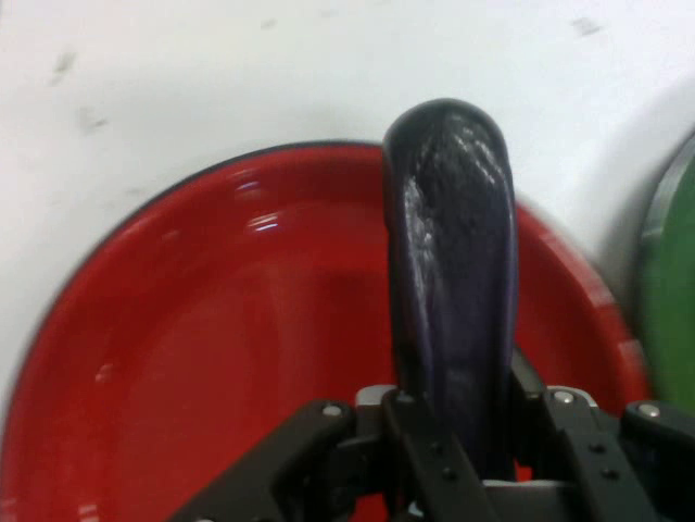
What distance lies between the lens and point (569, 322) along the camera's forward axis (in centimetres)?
25.8

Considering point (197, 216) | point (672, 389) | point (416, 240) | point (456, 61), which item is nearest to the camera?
point (416, 240)

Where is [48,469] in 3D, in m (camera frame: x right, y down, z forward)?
(-0.119, 0.083, 0.264)

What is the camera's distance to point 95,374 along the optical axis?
0.28 m

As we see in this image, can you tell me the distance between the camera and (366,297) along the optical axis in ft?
0.95

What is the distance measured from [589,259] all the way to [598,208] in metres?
0.02

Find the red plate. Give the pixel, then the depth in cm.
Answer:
(217,359), 28.6 cm

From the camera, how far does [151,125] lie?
0.32 metres

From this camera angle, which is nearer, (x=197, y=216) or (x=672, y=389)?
(x=672, y=389)

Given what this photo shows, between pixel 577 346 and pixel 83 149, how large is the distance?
9.52 inches

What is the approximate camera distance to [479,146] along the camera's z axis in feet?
0.51

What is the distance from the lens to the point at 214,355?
0.940 feet

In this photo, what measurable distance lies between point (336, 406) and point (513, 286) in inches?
2.06

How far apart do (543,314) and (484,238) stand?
0.405ft

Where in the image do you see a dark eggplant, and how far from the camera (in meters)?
(453, 261), 0.155 meters

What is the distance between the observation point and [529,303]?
10.64 inches

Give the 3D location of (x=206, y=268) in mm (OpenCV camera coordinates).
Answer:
(-63, 3, 292)

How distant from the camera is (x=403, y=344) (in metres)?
0.16

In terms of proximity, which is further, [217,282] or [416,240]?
[217,282]
